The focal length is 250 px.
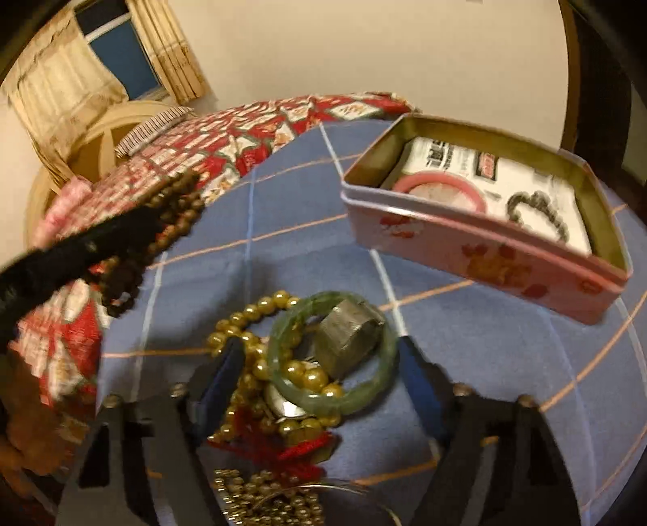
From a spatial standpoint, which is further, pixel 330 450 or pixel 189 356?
pixel 189 356

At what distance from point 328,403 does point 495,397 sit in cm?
8.4

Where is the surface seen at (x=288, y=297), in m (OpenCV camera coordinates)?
(-0.017, 0.013, 0.150)

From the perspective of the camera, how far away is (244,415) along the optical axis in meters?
0.107

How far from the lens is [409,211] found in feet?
0.409

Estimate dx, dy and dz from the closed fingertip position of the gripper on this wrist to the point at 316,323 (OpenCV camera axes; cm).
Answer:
(-0.1, -1.0, 0.6)

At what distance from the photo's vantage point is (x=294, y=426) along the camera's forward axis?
10.0 cm

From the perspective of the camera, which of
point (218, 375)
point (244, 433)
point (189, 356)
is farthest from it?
point (189, 356)

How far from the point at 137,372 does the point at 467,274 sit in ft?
0.773

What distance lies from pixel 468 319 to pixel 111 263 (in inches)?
7.35

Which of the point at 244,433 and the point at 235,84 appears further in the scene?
the point at 235,84

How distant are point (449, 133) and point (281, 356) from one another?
246 millimetres

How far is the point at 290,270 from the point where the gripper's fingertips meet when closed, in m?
0.061

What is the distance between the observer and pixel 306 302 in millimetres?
130

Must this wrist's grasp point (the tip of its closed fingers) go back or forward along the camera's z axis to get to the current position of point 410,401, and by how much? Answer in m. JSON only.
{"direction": "back", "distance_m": 0.028}

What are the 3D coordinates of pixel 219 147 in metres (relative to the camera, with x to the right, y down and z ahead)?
(-0.175, -0.235, 0.382)

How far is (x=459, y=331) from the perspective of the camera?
0.115m

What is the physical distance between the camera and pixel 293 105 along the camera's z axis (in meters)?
0.445

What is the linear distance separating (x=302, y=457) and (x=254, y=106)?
0.885m

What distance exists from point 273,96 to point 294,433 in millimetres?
2283

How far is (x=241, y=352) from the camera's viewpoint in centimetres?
10.2

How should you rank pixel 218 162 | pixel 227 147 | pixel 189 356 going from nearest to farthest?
pixel 189 356, pixel 218 162, pixel 227 147

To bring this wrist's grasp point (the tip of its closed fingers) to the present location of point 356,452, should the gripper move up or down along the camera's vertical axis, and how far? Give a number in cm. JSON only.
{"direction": "down", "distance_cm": 4.5}

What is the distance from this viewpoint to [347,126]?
0.282 m

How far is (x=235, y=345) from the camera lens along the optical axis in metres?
0.098

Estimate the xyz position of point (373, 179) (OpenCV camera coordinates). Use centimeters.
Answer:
(4.5, -7.5, 17.9)

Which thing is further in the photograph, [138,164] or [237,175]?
[138,164]
